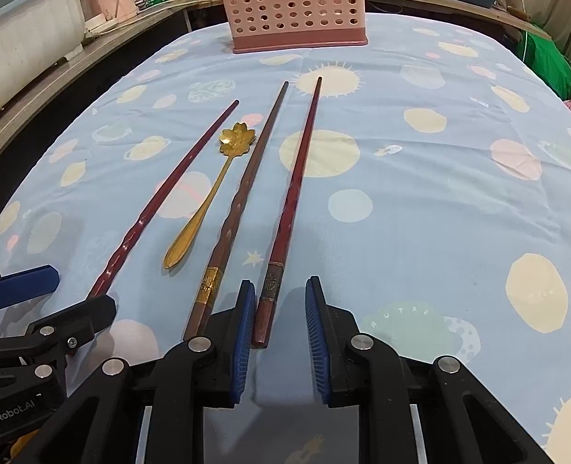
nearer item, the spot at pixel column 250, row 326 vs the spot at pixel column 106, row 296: spot at pixel column 250, row 326
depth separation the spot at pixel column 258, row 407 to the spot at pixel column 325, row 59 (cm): 17.5
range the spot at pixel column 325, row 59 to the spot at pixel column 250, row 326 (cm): 29.2
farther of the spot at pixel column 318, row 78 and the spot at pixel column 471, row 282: spot at pixel column 318, row 78
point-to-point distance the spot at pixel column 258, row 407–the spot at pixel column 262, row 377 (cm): 1.4
